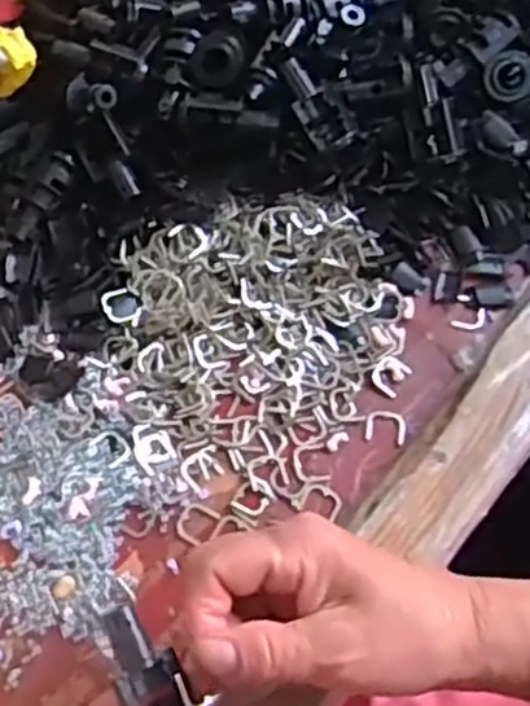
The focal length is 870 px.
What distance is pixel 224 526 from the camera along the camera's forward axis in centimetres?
43.6

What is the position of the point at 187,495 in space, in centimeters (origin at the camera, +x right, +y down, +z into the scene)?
(-4.0, 7.0, 44.0)

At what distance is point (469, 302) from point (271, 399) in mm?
122

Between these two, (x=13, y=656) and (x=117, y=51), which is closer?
(x=13, y=656)

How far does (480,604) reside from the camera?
0.344 meters

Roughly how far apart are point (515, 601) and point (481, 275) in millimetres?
198

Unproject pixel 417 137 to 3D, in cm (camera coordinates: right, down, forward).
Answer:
(8.3, -11.8, 47.9)

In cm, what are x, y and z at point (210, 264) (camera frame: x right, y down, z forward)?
(-3.0, -4.8, 46.5)

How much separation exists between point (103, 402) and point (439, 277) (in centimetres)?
19.5

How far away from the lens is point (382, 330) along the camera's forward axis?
476 millimetres

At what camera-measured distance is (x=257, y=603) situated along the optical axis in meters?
0.364

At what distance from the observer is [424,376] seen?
472 mm

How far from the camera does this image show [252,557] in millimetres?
332

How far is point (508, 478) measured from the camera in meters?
0.442

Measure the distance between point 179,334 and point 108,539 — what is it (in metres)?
0.110

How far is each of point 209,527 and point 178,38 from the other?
10.18 inches

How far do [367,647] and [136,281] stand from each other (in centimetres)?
22.3

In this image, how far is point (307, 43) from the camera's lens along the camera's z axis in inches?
18.48

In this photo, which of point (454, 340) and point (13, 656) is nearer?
point (13, 656)

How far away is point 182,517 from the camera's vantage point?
1.436 feet
